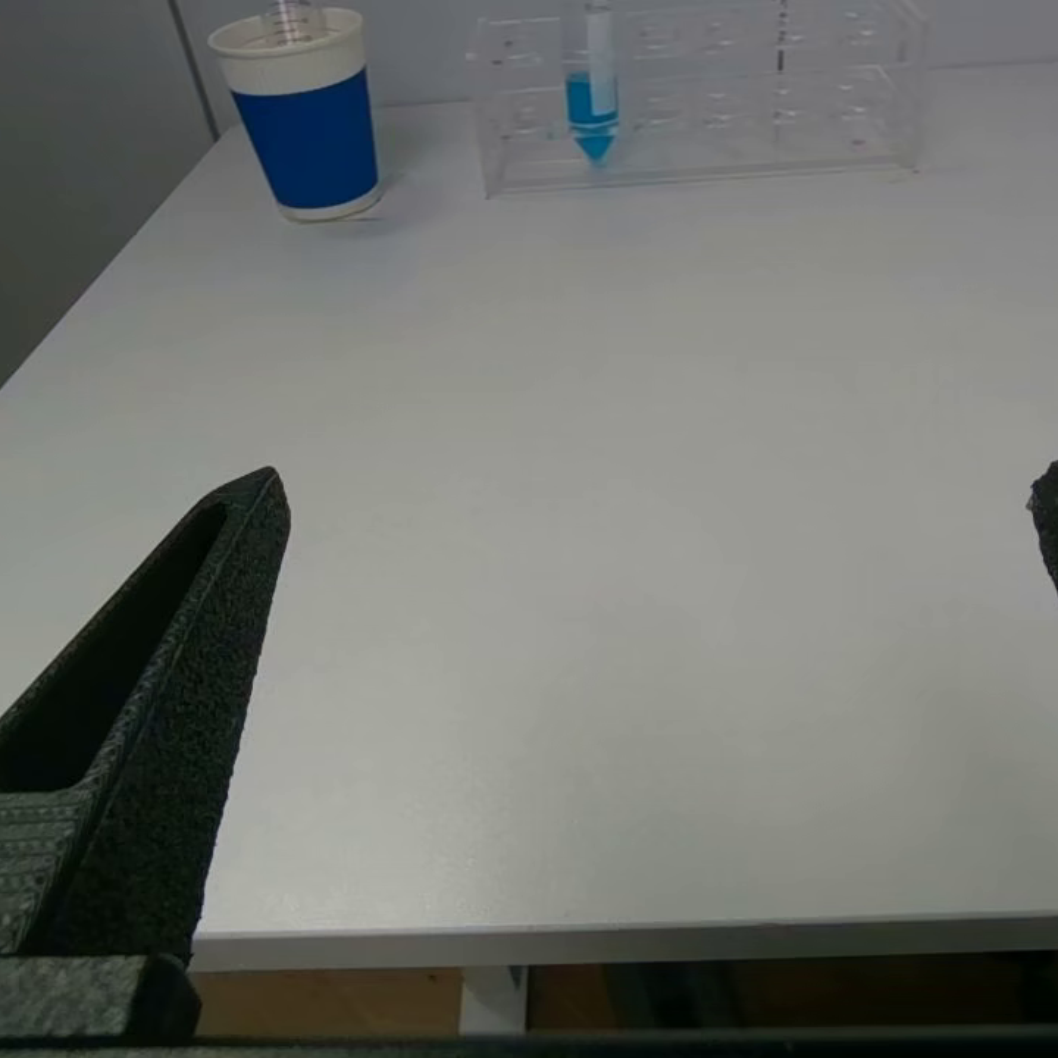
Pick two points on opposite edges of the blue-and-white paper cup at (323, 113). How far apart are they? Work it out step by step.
True size ~ 6.4 cm
Opposite edges: (244, 123), (369, 108)
Apparent size = sqrt((369 - 244)**2 + (123 - 108)**2) = 126 px
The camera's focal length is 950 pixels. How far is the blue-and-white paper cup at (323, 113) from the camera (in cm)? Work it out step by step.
Depth = focal length * true size / apparent size = 950 * 6.4 / 126 = 48.3 cm
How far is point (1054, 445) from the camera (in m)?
0.33
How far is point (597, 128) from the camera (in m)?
0.52
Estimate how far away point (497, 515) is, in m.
0.32
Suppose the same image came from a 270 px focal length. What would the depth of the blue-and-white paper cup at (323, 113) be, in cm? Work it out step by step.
Depth = focal length * true size / apparent size = 270 * 6.4 / 126 = 13.7 cm
